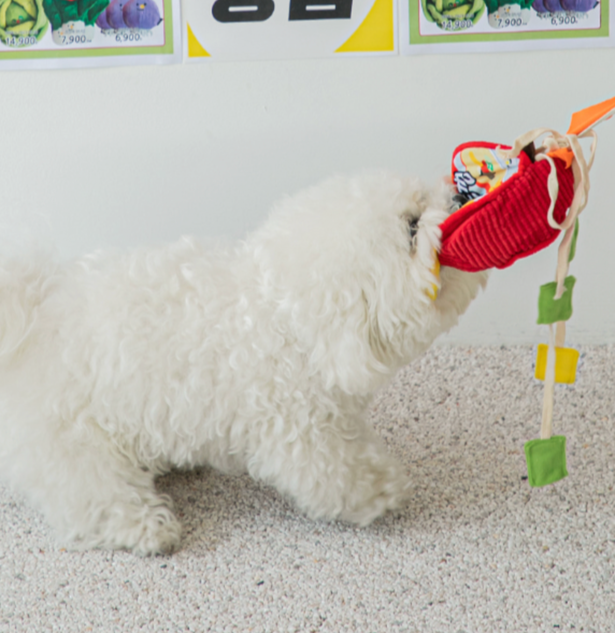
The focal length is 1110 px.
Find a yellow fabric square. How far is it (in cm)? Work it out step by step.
Pixel: (561, 364)
Edge pixels: (536, 359), (576, 368)
Size in pixels = sqrt((576 - 536)^2 + (368 - 359)^2) = 41 px
Real size ≈ 3.7 cm
Depth = focal length * real size / size in pixels = 1110 * 3.7 / 41 = 100.2 cm
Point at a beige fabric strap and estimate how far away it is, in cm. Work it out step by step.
Pixel: (549, 390)
Edge pixels: (545, 438), (551, 325)
Size in pixels = sqrt((551 - 545)^2 + (438 - 325)^2) = 113 px
Real size ≈ 10.0 cm
Depth = focal length * real size / size in pixels = 1110 * 10.0 / 113 = 98.2 cm
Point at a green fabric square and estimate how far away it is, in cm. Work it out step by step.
Pixel: (554, 306)
Edge pixels: (543, 324), (571, 274)
Size in pixels = sqrt((571 - 543)^2 + (324 - 274)^2) = 57 px
Real size ≈ 4.8 cm
Depth = focal length * real size / size in pixels = 1110 * 4.8 / 57 = 93.5 cm
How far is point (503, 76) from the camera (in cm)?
139.3
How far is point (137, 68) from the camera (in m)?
1.388
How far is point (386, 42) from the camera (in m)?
1.375
